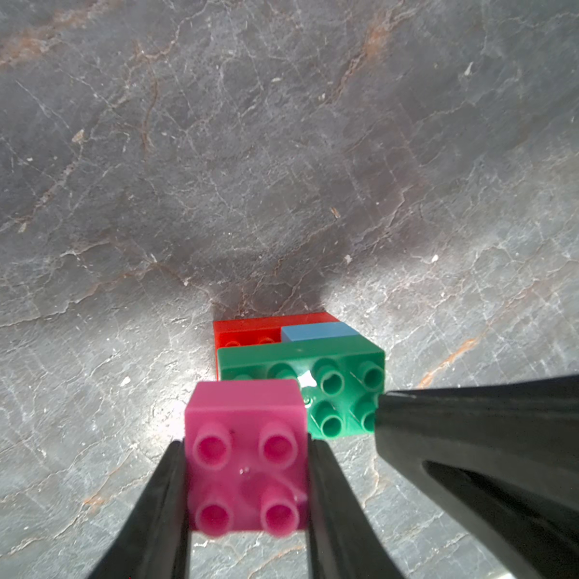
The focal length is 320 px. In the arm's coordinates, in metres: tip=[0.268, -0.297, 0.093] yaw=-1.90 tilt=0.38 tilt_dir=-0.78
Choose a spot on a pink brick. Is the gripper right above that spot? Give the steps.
Pink brick: at (244, 419)
Spot straight below the gripper: (243, 465)
Gap right in the image: about -0.002 m
Gap up in the image: about 0.019 m
Image right, in the arm's axes = (cos(yaw), sin(yaw)) = (cos(-1.90), sin(-1.90)) = (-0.323, -0.946)
Image up, in the arm's axes = (-sin(yaw), cos(yaw)) = (0.946, -0.323)
Move = gap right * image right + gap up * image up = -0.002 * (-0.323, -0.946) + 0.019 * (0.946, -0.323) = (0.019, -0.004) m
Goal = tip + move = (0.268, -0.297) + (0.019, -0.004) = (0.287, -0.301) m
Length of the move = sqrt(0.019^2 + (-0.004)^2) = 0.019 m
Lined up (within 0.02 m)? 0.019 < 0.02, so yes
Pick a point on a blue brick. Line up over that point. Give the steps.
Blue brick: at (331, 328)
Spot straight below the gripper: (243, 465)
Gap right in the image: about 0.049 m
Gap up in the image: about 0.023 m
Image right, in the arm's axes = (cos(yaw), sin(yaw)) = (cos(-1.90), sin(-1.90)) = (-0.323, -0.946)
Image up, in the arm's axes = (-sin(yaw), cos(yaw)) = (0.946, -0.323)
Move = gap right * image right + gap up * image up = 0.049 * (-0.323, -0.946) + 0.023 * (0.946, -0.323) = (0.006, -0.054) m
Goal = tip + move = (0.268, -0.297) + (0.006, -0.054) = (0.274, -0.351) m
Length of the move = sqrt(0.006^2 + (-0.054)^2) = 0.054 m
Lined up before the move (within 0.02 m)? 0.054 >= 0.02, so no
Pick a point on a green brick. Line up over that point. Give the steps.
Green brick: at (343, 363)
Spot straight below the gripper: (243, 465)
Gap right in the image: about 0.044 m
Gap up in the image: about 0.016 m
Image right, in the arm's axes = (cos(yaw), sin(yaw)) = (cos(-1.90), sin(-1.90)) = (-0.323, -0.946)
Image up, in the arm's axes = (-sin(yaw), cos(yaw)) = (0.946, -0.323)
Move = gap right * image right + gap up * image up = 0.044 * (-0.323, -0.946) + 0.016 * (0.946, -0.323) = (0.001, -0.047) m
Goal = tip + move = (0.268, -0.297) + (0.001, -0.047) = (0.269, -0.344) m
Length of the move = sqrt(0.001^2 + (-0.047)^2) = 0.047 m
Lined up before the move (within 0.02 m)? 0.047 >= 0.02, so no
